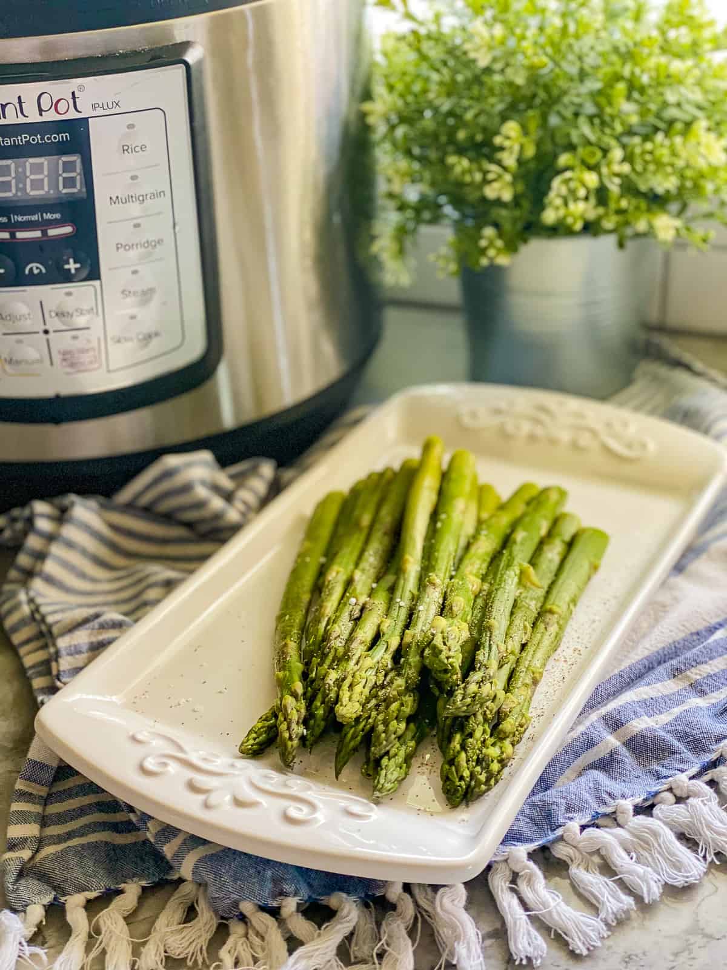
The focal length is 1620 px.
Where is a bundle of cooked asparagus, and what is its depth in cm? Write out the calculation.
Location: (423, 621)
Endpoints: (289, 766), (533, 487)
Size in pixels = √((533 − 289)² + (766 − 487)²) = 371 px
Real size ≈ 14.4 cm
Distance = focal length × real size ÷ size in pixels = 1620 × 14.4 ÷ 371 = 62.9 cm
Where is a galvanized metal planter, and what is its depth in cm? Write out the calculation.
Location: (561, 313)
Endpoints: (470, 344), (657, 279)
Size in pixels = √((657 − 470)² + (344 − 279)²) = 198 px
Real size ≈ 9.9 cm
Distance = focal length × real size ÷ size in pixels = 1620 × 9.9 ÷ 198 = 81.0 cm
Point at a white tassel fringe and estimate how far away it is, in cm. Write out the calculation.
Location: (555, 907)
Endpoints: (508, 855), (595, 948)
Size in pixels = √((595 − 508)² + (948 − 855)²) = 127 px
Real size ≈ 4.3 cm
Distance = focal length × real size ÷ size in pixels = 1620 × 4.3 ÷ 127 = 54.9 cm
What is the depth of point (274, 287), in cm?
72.0
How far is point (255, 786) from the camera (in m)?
0.56
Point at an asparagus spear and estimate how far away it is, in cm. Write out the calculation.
Location: (426, 602)
Endpoints: (380, 756), (468, 451)
Size in pixels = √((468 − 380)² + (756 − 451)²) = 317 px
Real size ≈ 12.3 cm
Distance = focal length × real size ÷ size in pixels = 1620 × 12.3 ÷ 317 = 62.9 cm
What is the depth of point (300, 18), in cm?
67.5
